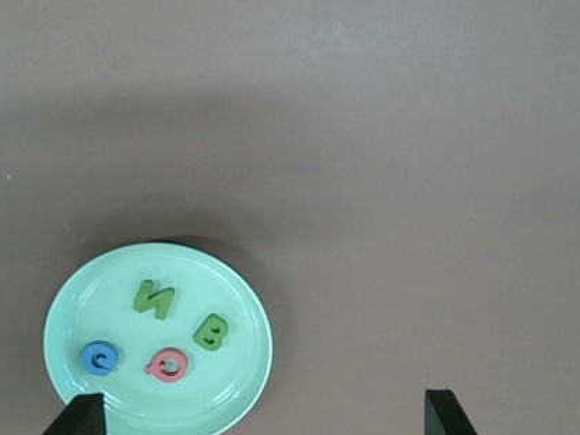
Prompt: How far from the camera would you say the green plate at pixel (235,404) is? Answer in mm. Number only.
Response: 507

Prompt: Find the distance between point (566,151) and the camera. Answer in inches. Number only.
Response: 18.7

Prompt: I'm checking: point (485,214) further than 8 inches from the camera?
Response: Yes

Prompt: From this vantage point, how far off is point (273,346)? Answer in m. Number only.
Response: 0.488

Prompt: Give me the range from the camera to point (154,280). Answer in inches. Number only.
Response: 19.2

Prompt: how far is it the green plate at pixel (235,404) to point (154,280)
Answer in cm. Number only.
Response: 13.9

